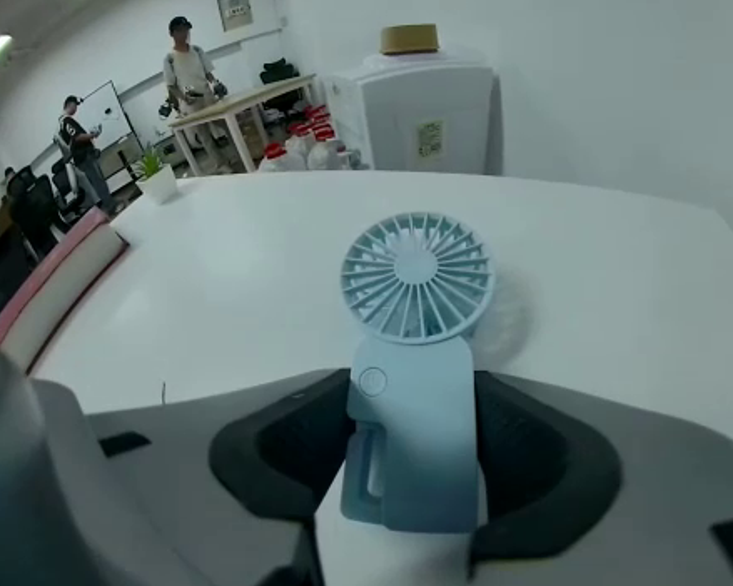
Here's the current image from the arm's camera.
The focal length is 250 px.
Depth estimate for the pale blue hand fan seen at 416,282, please. (Unit: cm) Answer in JSON.
Answer: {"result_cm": 11.0}
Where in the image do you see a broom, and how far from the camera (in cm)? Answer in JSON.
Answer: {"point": null, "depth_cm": null}
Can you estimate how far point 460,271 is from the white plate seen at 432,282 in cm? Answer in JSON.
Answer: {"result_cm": null}
